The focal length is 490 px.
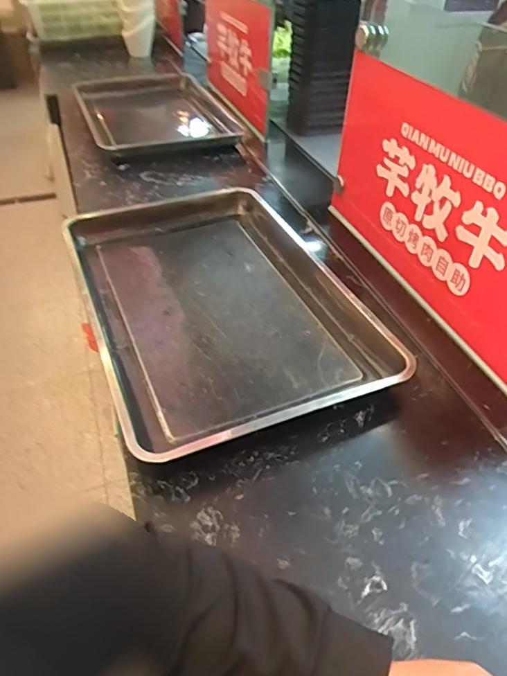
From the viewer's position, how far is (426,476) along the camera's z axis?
58.4 centimetres

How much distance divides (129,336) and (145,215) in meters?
0.30

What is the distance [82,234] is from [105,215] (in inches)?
2.70

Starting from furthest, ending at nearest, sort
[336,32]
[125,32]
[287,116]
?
[125,32]
[287,116]
[336,32]

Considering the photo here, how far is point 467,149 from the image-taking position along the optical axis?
2.132ft

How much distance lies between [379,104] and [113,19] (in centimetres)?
122.6

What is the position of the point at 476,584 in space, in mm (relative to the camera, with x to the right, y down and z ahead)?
(223, 247, 488)

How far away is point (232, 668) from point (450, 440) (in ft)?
1.28

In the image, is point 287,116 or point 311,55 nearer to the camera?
point 311,55

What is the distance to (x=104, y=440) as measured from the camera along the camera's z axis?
177.4cm

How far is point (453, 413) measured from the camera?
2.146 feet

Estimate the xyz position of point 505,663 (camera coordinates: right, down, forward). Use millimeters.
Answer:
(226, 291, 438)

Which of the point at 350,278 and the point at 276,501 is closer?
the point at 276,501

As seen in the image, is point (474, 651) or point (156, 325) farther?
point (156, 325)

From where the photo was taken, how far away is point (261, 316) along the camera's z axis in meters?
0.78

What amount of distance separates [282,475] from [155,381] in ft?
0.69

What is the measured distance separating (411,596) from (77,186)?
3.139 feet

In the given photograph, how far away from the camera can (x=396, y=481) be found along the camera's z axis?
1.882 ft

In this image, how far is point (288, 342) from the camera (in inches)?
29.33

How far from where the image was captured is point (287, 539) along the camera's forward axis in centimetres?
51.8

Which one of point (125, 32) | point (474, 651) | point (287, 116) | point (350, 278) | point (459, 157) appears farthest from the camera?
point (125, 32)

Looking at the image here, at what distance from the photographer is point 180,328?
0.74 m

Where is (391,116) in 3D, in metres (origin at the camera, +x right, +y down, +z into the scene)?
(0.221, -0.355, 0.782)
